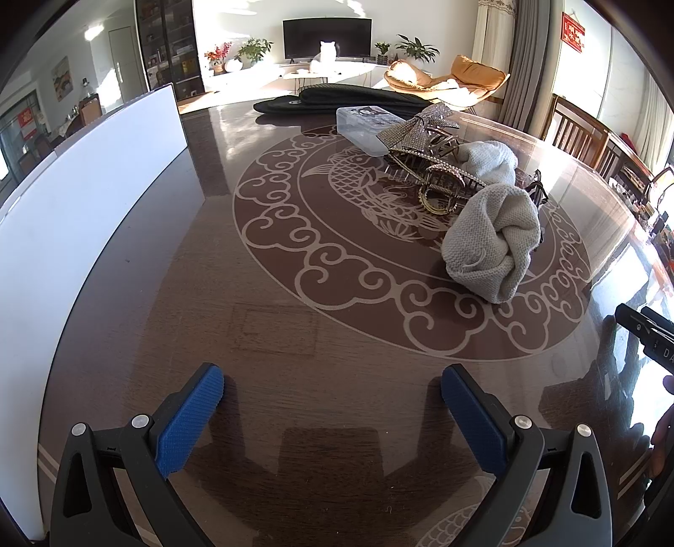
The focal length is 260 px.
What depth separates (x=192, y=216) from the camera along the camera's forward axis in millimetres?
186

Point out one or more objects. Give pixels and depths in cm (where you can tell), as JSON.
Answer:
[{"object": "black flat bag", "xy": [346, 95], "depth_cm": 31.4}, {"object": "white board", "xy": [80, 189]}, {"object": "rhinestone bow clip", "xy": [415, 122], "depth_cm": 19.1}, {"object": "clear plastic container", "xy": [365, 126]}, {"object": "crumpled grey knit glove", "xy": [493, 244], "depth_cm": 11.2}]

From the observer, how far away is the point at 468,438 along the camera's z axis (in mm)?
77

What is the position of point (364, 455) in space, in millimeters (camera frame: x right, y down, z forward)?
(15, 70, 95)

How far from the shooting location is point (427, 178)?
176 mm

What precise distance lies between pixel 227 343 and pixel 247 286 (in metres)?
0.037

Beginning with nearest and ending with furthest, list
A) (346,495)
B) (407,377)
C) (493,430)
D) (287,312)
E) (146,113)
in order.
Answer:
(493,430) < (346,495) < (407,377) < (287,312) < (146,113)

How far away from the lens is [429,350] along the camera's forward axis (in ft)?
0.401

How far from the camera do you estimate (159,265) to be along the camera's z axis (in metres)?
0.156

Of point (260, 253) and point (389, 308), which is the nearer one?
point (389, 308)

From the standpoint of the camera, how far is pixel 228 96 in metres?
1.981

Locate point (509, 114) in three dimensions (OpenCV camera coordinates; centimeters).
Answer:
(170.9, -169.1, 157.1)

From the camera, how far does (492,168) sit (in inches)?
7.58

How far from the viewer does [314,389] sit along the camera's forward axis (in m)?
0.112

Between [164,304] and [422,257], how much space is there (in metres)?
0.166

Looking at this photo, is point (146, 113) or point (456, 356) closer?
point (456, 356)

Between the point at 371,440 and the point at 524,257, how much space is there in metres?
0.118

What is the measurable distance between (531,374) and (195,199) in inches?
11.24
